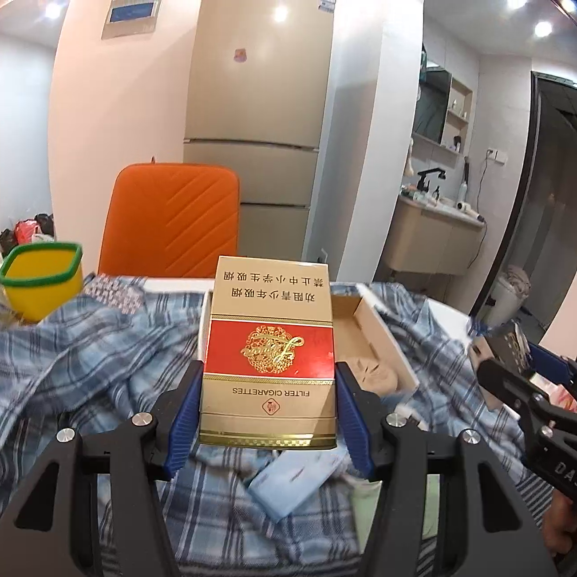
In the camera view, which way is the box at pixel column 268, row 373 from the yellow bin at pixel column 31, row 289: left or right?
right
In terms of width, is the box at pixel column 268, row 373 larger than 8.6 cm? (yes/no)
no
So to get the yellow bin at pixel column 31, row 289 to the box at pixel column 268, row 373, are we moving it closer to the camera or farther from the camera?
closer
